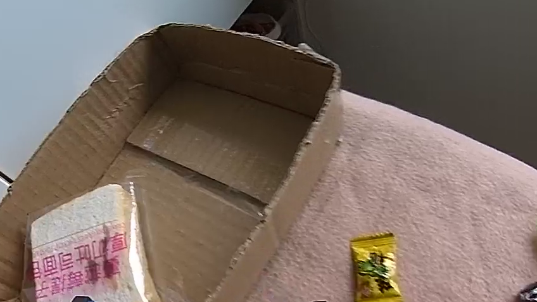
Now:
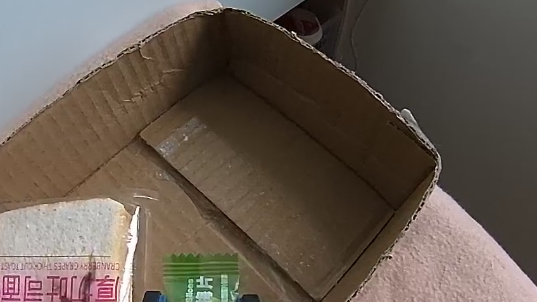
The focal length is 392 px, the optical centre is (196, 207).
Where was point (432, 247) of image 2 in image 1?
[380, 146]
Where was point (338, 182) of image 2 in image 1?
[284, 123]
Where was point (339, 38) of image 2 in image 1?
[301, 29]
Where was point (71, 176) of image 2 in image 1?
[83, 185]
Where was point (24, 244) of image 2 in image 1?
[54, 235]
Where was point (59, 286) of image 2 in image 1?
[84, 252]
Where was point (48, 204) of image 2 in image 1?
[67, 203]
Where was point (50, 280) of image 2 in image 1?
[77, 250]
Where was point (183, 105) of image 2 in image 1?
[153, 110]
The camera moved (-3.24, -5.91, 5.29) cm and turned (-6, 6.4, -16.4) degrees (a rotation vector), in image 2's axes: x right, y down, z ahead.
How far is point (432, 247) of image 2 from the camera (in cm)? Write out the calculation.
Match in image 1: (380, 146)
Lens distortion: too large to triangulate
Estimated depth ≈ 20.5 cm
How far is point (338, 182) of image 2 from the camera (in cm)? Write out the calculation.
Match in image 1: (284, 123)
Lens distortion: too large to triangulate
Estimated depth ≈ 22.4 cm
